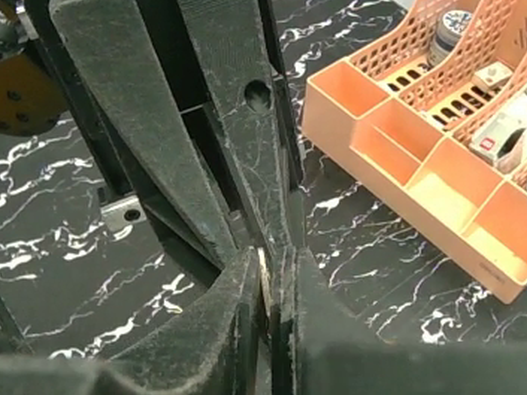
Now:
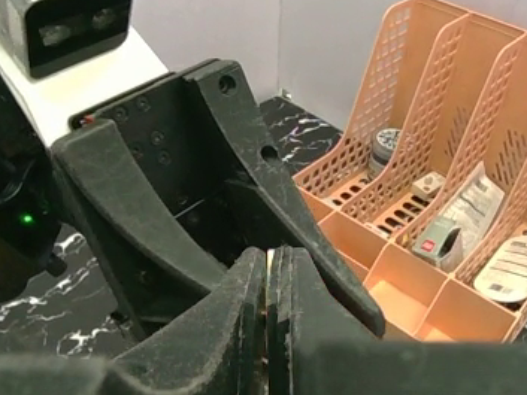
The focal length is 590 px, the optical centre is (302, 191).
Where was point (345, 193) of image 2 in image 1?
[402, 77]
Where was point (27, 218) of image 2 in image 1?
moved
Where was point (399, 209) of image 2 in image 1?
[457, 99]
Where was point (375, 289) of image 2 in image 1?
[423, 183]
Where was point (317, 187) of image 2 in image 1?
[373, 68]
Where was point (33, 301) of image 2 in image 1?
[78, 163]
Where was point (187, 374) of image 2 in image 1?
on the gripper
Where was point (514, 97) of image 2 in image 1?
out of view
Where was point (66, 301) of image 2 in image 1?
hidden
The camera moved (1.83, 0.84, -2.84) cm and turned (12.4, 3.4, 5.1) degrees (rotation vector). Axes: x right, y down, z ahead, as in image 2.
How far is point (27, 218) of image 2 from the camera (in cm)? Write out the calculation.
Same point in image 1: it moved, so can't triangulate
Depth by eye ≈ 29.7 cm
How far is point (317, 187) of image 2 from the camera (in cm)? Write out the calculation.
Same point in image 1: (373, 68)
Lens distortion: small
Corrected for the turn = (373, 68) rotated by (-12.4, -3.4, -5.1) degrees = (331, 193)
Parallax in x = 331 - 317 = 14 px
Pixels from centre = 331 - 302 = 29 px
Depth = (focal length · move right - pixels from centre · move ahead) / parallax = (590 · 1.83 - 29 · (-2.84)) / 14 = (1079.7 - (-82.36)) / 14 = 1162.06 / 14 = 83.0 cm
